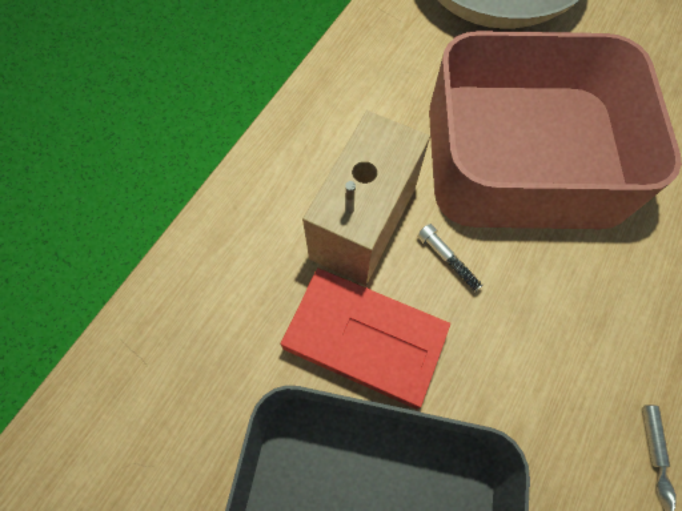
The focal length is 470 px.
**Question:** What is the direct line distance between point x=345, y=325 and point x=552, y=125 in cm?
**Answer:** 26.4 cm

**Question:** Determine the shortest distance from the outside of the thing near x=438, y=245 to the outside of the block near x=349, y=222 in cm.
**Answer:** 1.9 cm

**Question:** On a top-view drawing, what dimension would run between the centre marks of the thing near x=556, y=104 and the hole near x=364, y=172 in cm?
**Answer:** 16.1 cm

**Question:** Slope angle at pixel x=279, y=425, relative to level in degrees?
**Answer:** 0°

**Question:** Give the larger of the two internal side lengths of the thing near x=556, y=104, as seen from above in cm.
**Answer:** 15.8 cm

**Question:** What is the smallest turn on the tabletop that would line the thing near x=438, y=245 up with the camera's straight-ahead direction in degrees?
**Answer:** 38°

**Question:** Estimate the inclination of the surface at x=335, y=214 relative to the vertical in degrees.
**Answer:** 90°

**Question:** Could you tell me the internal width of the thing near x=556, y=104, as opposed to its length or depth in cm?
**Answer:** 13.9 cm

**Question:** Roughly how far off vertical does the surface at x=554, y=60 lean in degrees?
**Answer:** 0°

